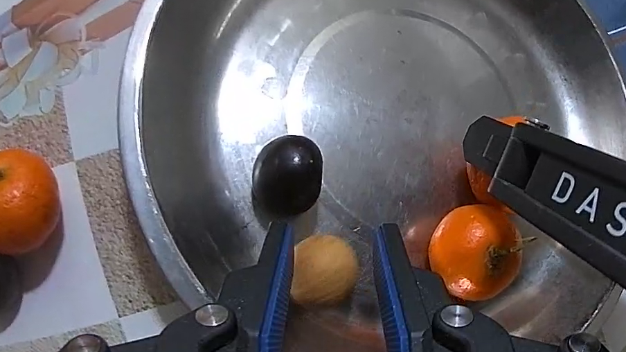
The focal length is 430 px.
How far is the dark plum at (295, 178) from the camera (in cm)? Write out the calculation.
Actual span: about 2.4 cm
Edge pixels: (252, 176), (322, 180)
Span in pixels = sqrt((322 - 252)^2 + (180 - 176)^2) = 70 px
Distance = focal length * actual span / span in pixels = 430 * 2.4 / 70 = 14.7 cm
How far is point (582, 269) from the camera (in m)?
0.162
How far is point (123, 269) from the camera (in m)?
0.135
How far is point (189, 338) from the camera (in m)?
0.072
